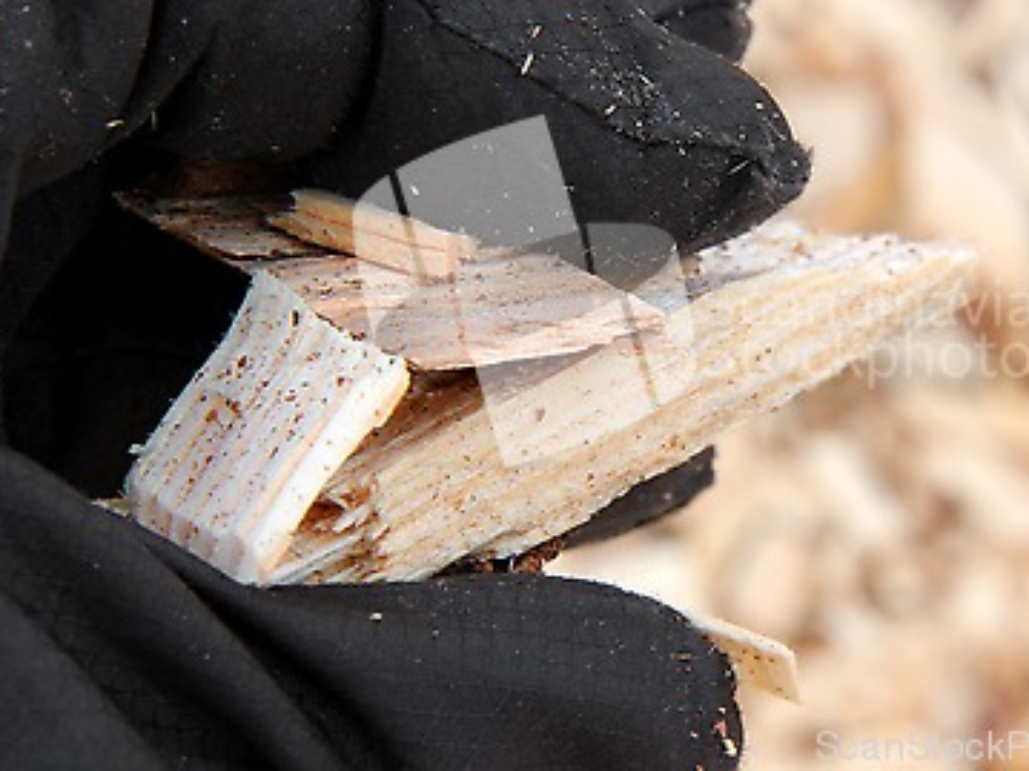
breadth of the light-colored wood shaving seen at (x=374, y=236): 0.6 cm
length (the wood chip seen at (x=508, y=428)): 9.2 cm
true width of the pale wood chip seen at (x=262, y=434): 1.7 cm
